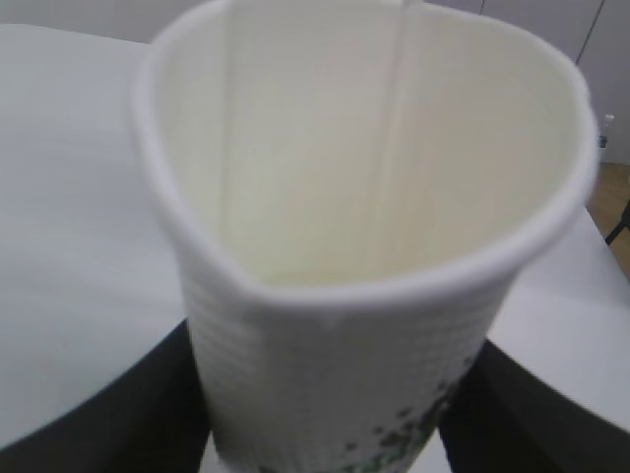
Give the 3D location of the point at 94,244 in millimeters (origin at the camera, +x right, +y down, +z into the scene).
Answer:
(-119, 13, 264)

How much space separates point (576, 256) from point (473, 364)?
0.26 m

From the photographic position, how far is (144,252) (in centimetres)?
26.4

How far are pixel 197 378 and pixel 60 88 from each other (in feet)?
1.32

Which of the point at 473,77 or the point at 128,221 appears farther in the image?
the point at 128,221

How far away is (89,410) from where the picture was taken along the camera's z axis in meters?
0.08

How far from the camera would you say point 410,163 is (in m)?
0.12

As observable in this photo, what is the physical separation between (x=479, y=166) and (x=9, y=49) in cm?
52.7

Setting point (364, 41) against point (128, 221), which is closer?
point (364, 41)

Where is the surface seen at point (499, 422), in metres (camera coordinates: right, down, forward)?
(0.031, 0.033, 0.081)

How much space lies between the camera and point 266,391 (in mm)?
69

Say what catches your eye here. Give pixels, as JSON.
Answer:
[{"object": "cup", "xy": [374, 247]}]

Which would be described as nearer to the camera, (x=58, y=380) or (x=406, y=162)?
(x=406, y=162)

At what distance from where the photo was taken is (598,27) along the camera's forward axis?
4.113 ft

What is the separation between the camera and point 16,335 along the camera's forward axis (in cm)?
21.0

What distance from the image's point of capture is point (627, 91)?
1281 millimetres

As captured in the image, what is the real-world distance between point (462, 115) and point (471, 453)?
0.234ft

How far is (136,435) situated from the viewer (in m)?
0.07
